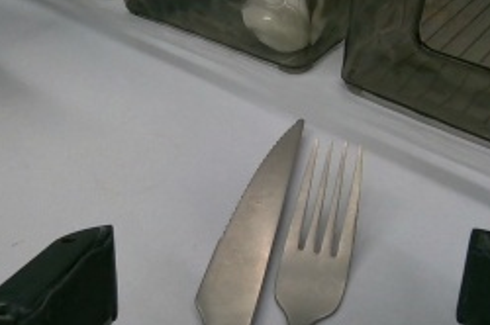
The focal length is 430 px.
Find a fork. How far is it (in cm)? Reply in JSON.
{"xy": [312, 275], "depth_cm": 14.7}
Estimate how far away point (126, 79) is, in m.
0.237
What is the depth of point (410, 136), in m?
0.188
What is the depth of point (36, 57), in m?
0.263
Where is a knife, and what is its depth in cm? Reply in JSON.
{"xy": [234, 275], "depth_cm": 14.9}
